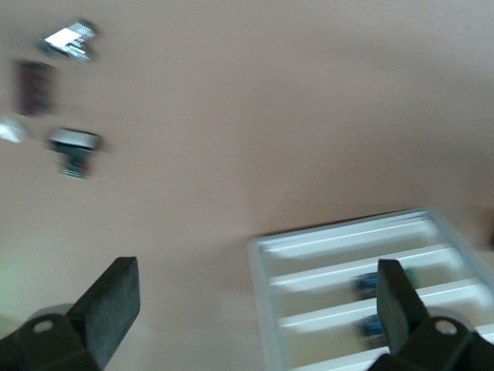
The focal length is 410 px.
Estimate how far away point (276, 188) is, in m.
0.593
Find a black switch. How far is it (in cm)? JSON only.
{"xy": [74, 152], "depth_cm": 50.0}
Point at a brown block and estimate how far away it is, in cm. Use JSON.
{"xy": [34, 88], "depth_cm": 47.0}
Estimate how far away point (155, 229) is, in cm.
59.5
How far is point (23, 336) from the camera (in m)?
0.101
